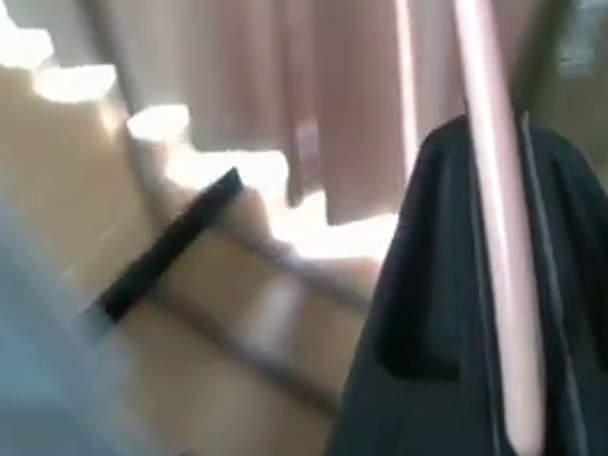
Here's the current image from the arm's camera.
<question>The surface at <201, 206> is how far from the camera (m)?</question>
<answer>Approx. 1.33 metres</answer>
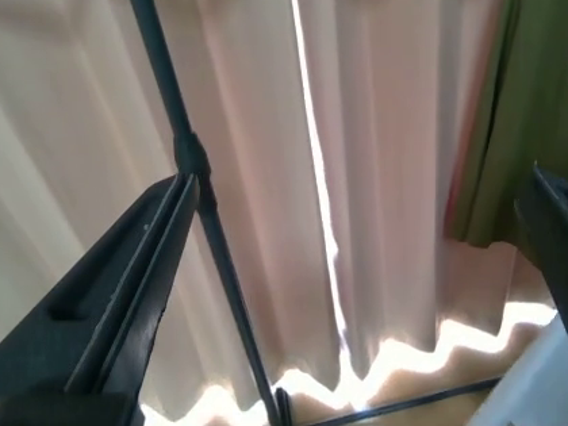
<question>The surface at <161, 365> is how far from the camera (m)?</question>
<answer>Approx. 0.99 metres</answer>
